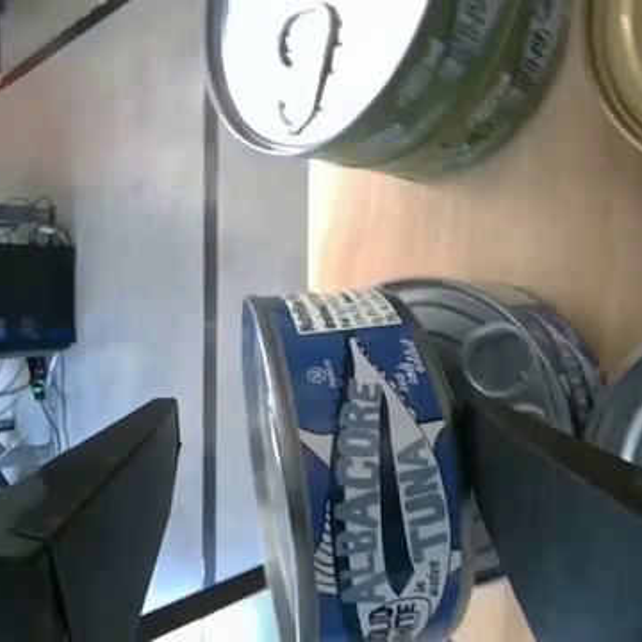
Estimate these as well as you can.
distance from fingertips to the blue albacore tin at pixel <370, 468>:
1.3 cm
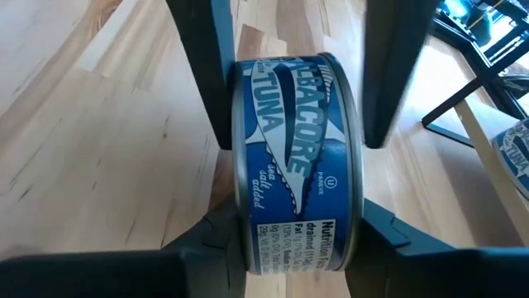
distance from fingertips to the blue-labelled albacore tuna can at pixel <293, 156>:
4.3 cm
